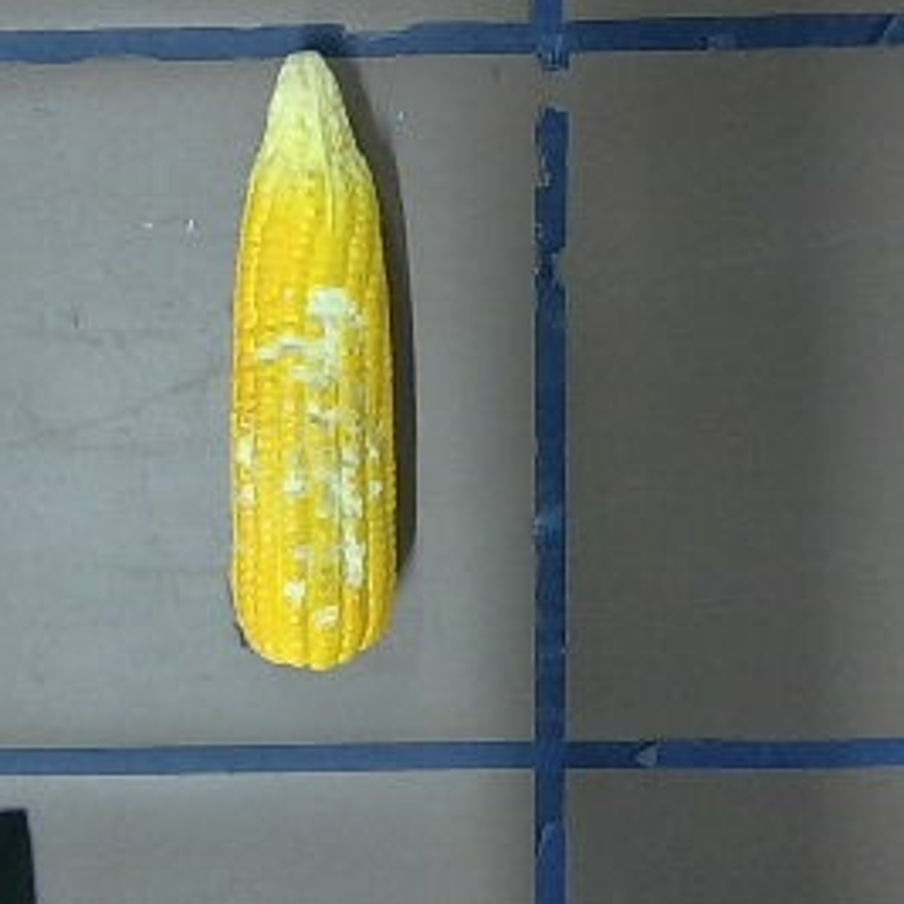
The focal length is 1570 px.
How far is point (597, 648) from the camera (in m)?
0.52
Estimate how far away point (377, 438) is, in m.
0.47
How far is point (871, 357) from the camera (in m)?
0.50
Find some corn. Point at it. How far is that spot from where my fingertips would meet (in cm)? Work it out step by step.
Where the fingertips would meet: pixel (499, 842), depth ≈ 16.0 cm
Corn: pixel (313, 309), depth ≈ 45.5 cm
Forward = object depth - fingertip depth = 45.5 - 16.0 = 29.5 cm
Right of the fingertips ≈ -3.2 cm
Down from the fingertips ≈ -4.7 cm
Total distance = √(forward² + right² + down²) = √(29.5² + (-3.2)² + (-4.7)²) = 30.0 cm
